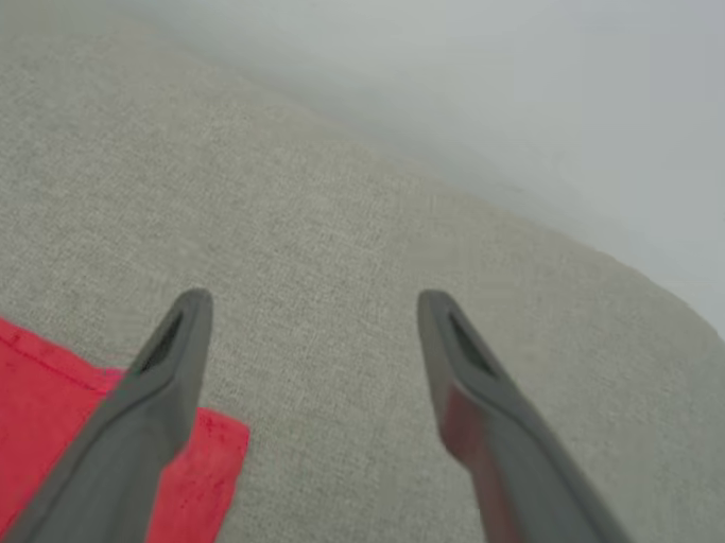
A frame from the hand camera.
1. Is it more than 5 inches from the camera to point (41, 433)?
yes
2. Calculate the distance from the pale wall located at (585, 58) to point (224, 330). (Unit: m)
around 0.383 meters
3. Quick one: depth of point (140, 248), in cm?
around 24.8 centimeters
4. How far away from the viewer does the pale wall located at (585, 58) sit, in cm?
around 44.9 centimeters
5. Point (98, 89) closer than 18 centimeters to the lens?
no
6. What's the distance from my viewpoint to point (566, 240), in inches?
around 15.5 inches
